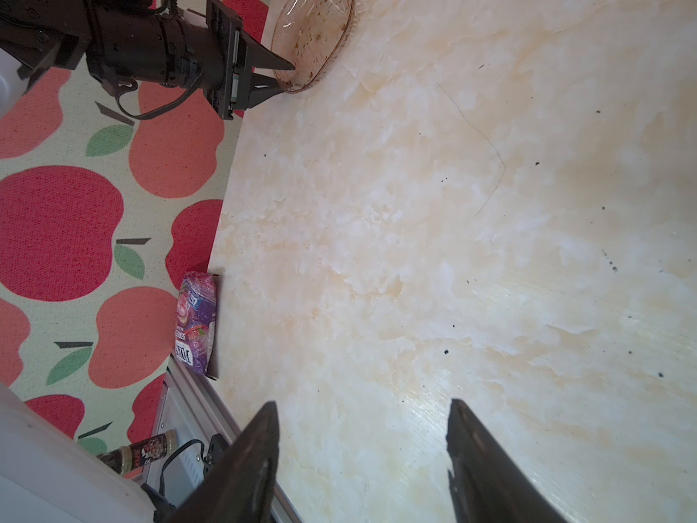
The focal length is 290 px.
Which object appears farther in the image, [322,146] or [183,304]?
[183,304]

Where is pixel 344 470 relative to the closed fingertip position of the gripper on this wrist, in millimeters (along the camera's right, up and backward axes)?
(-7, -148, -203)

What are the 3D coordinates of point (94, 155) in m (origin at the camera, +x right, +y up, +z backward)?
(-0.354, 0.138, -0.417)

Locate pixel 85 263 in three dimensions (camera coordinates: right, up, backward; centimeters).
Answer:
(-39.4, -0.2, -45.3)

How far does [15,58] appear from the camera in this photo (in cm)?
22.3

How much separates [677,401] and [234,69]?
0.44 m

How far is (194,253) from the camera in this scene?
553 mm

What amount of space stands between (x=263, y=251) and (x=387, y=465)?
28.5 cm

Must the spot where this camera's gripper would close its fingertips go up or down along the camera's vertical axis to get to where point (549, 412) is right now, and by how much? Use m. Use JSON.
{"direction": "down", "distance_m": 0.047}

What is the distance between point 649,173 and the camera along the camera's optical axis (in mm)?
171

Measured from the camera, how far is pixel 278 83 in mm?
403

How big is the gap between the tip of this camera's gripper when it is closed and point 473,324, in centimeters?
16.5

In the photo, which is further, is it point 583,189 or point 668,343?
point 583,189

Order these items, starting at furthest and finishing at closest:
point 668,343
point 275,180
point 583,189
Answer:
point 275,180
point 583,189
point 668,343

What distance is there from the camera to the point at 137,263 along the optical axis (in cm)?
49.7

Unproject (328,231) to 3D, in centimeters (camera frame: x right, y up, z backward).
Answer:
(-2.3, 3.3, -34.1)

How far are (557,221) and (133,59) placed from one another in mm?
390

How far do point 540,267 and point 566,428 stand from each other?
0.325 feet

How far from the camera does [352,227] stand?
0.32 m

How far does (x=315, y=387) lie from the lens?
13.15 inches

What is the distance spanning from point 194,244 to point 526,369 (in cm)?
54.3

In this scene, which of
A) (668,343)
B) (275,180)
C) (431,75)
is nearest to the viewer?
(668,343)

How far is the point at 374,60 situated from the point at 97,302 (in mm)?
531

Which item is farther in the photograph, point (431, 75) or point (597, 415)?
point (431, 75)

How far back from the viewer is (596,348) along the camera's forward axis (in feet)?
0.60

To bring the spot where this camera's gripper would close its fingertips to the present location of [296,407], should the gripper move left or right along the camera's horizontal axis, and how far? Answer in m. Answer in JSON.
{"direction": "left", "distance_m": 0.064}

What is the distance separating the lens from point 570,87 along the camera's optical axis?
20.0 centimetres
